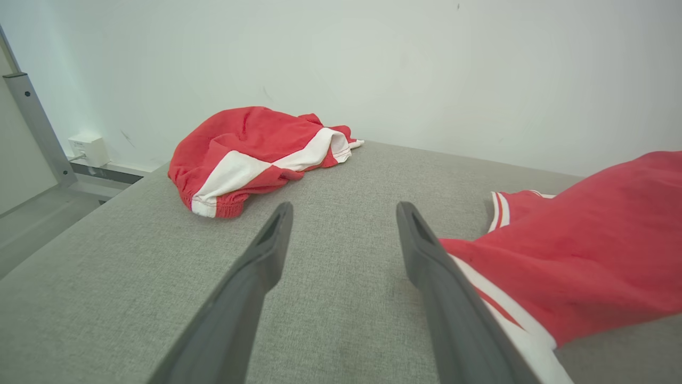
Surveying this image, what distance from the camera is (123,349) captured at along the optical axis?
0.166m

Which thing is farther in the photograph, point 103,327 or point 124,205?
point 124,205

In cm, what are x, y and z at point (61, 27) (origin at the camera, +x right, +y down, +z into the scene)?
(-73.6, -46.2, 62.1)

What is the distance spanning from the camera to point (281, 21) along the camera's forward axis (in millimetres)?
556

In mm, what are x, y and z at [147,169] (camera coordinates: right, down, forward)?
(-616, -109, 804)

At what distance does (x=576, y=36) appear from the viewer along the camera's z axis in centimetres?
48.8

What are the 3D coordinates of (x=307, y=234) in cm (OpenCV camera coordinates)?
(-3.3, 3.0, 25.0)

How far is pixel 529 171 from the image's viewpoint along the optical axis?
1.410 feet

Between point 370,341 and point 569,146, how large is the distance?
0.699 metres

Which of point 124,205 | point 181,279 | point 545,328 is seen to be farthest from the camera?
point 124,205

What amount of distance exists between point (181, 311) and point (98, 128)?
898 mm

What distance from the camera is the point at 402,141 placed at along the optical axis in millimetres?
645

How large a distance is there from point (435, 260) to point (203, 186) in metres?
0.226

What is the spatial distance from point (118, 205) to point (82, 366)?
0.186 meters

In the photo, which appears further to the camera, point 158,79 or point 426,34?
point 158,79

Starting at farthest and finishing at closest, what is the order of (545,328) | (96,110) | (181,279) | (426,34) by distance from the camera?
(96,110) > (426,34) > (181,279) > (545,328)

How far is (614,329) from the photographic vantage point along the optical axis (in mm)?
196

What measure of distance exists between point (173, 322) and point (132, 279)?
6.0cm

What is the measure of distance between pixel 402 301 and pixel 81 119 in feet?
3.458

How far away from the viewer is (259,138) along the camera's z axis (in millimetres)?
351

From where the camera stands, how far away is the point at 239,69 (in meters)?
0.617

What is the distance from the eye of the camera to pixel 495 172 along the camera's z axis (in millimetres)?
408

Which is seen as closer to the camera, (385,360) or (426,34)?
(385,360)
